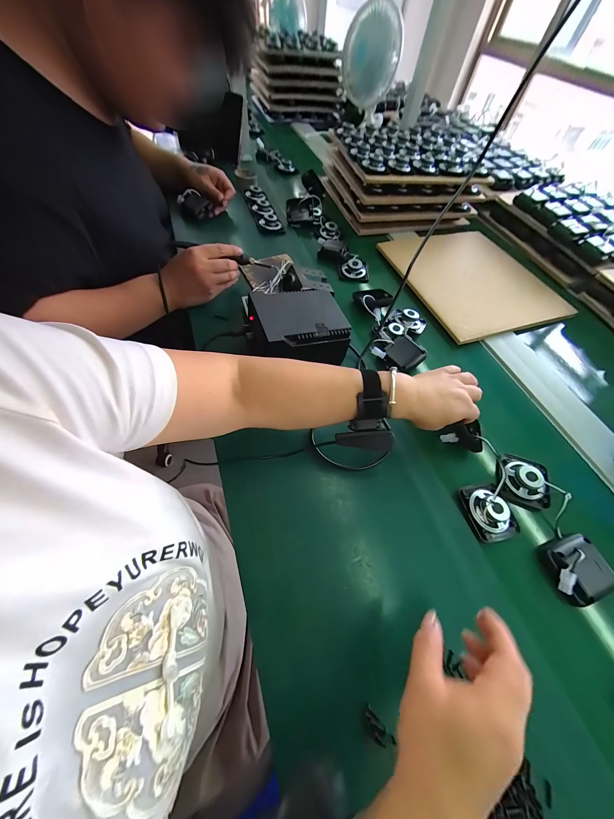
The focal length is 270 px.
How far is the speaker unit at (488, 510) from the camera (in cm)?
35.9
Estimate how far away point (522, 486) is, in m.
0.376
